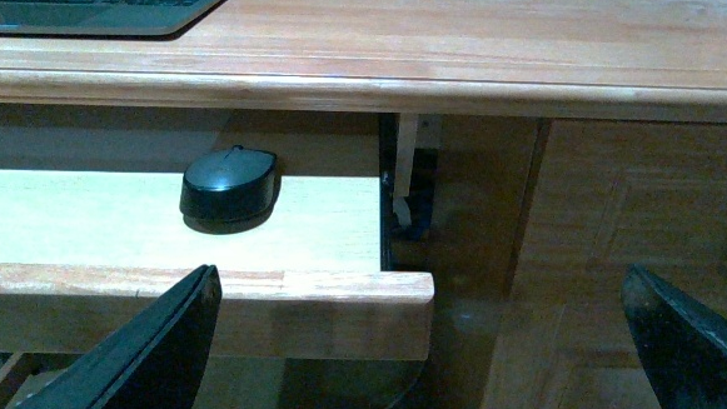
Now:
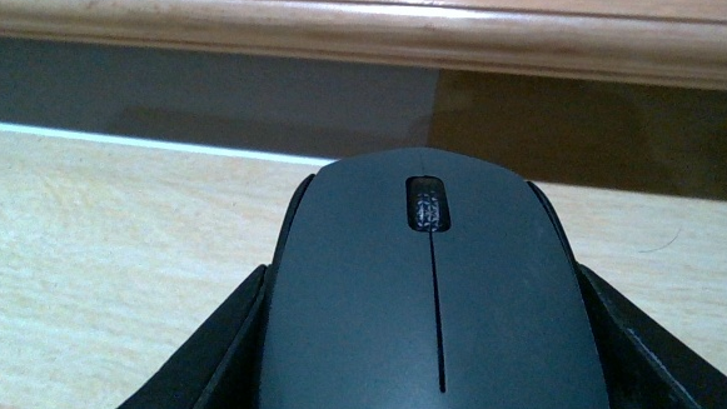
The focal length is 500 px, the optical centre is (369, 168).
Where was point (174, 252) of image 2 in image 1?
[28, 216]
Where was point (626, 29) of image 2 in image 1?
[267, 80]
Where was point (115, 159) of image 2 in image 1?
out of view
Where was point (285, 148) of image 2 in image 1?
[112, 169]
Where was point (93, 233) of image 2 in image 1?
out of view
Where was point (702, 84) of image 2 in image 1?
[309, 106]
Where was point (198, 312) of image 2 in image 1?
[39, 238]
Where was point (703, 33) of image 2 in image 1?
[299, 80]
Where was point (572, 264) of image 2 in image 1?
on the gripper
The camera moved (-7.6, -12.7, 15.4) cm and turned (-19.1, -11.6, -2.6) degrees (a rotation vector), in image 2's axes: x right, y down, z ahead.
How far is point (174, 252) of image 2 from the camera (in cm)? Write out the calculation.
Same point in image 1: (28, 216)
Lens distortion: small
Corrected for the turn = (28, 216) rotated by (19.1, 11.6, 2.6) degrees = (155, 38)
Shift in y = 38 − 252 = -214 px
Pixels from centre = 38 − 168 = -130 px
Depth = (focal length × move down − pixels from centre × move ahead) ÷ shift = (500 × (-12.7) − (-130) × 15.4) ÷ (-214) = (-6350 − (-2002)) ÷ (-214) = -4348 ÷ (-214) = 20.3 cm
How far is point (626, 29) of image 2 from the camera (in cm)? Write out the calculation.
Same point in image 1: (267, 80)
Lens distortion: small
Corrected for the turn = (267, 80) rotated by (19.1, 11.6, 2.6) degrees = (373, -109)
Shift in x = 373 − 626 = -253 px
Pixels from centre = 373 − 369 = 4 px
Depth = (focal length × move right − pixels from centre × move ahead) ÷ shift = (500 × (-7.6) − 4 × 15.4) ÷ (-253) = (-3800 − 61.6) ÷ (-253) = -3861.6 ÷ (-253) = 15.3 cm
